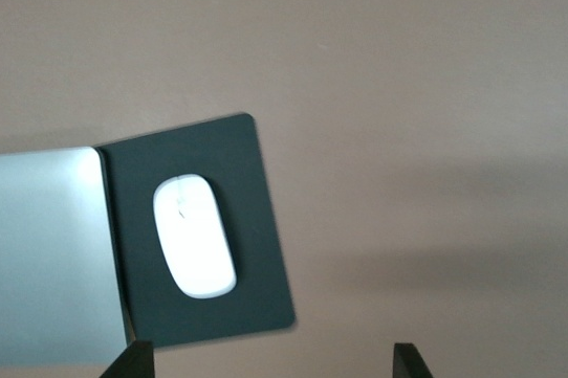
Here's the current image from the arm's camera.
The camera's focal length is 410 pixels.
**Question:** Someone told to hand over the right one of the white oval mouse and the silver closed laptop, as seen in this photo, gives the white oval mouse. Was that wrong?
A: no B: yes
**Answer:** A: no

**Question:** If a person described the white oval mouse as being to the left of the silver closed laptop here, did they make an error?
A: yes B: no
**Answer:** A: yes

